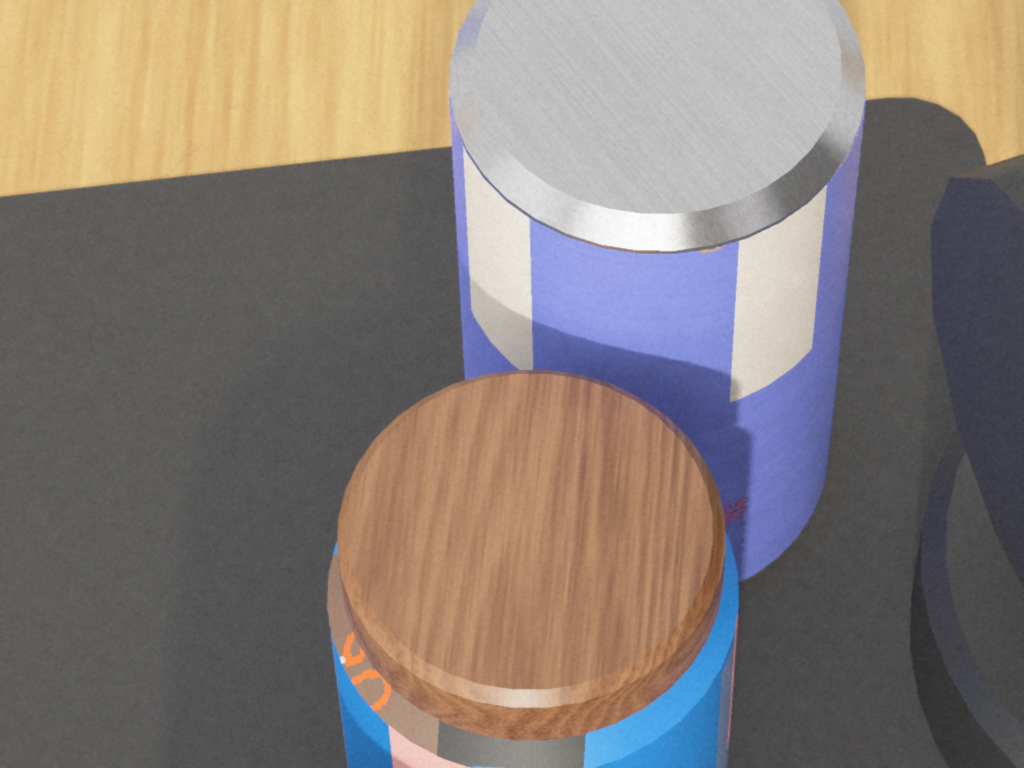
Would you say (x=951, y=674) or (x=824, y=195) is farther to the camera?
(x=951, y=674)

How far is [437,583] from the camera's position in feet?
1.866

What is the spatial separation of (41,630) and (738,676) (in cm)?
12.6

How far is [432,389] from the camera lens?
0.699m

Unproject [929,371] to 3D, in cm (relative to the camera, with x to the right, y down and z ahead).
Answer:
(7.8, -0.2, 69.9)

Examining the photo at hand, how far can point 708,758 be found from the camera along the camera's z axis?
0.605m

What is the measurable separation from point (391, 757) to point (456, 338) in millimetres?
135

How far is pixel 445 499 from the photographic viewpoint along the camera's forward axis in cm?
57.6

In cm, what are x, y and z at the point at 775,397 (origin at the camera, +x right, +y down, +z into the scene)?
(4.4, 0.2, 62.1)

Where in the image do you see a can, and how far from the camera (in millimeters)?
[668,221], 571 millimeters

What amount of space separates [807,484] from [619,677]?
111 millimetres

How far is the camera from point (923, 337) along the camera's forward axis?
70.3 centimetres

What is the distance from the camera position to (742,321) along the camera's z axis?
594 millimetres

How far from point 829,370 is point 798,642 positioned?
0.058 meters

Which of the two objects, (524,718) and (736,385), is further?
(736,385)

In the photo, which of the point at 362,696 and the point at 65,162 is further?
the point at 65,162

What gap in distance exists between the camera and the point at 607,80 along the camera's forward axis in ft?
1.918

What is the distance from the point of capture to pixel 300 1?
29.46 inches
